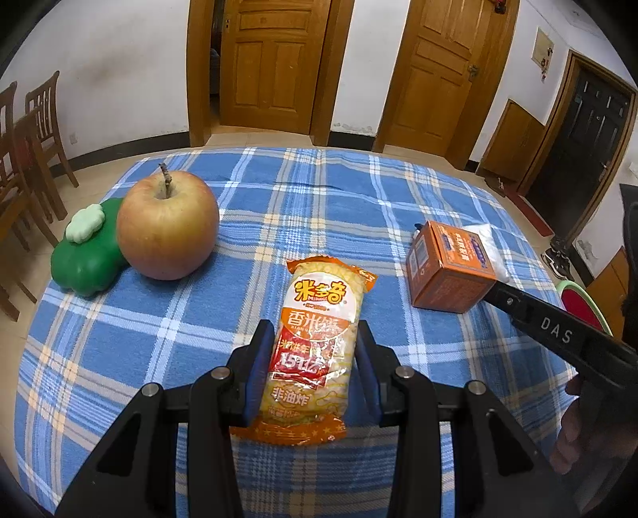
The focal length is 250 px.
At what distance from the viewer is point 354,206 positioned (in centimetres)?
22.0

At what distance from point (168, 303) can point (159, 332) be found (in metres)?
0.020

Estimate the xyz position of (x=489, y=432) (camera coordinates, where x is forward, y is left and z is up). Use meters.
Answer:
(0.043, -0.048, -0.047)

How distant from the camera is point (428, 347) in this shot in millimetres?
139

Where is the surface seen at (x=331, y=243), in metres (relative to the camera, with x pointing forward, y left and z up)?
(0.185, -0.012, 0.015)

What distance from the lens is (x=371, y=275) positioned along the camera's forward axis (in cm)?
13.6

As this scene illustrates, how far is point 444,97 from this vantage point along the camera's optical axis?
1522mm

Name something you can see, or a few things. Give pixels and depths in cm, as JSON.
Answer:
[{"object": "rice-cracker packet", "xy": [321, 303], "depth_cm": 11.4}]

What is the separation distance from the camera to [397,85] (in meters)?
1.310

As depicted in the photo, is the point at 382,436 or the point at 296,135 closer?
the point at 382,436

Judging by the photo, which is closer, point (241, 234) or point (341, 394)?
point (341, 394)

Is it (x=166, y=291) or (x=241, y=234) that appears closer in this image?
(x=166, y=291)

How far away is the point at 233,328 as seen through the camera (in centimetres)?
13.1

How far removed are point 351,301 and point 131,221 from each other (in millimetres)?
125

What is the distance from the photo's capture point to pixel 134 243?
10.6 centimetres

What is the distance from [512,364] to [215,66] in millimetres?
2344

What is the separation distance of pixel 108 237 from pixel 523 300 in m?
0.261

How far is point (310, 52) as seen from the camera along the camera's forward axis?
1228 mm
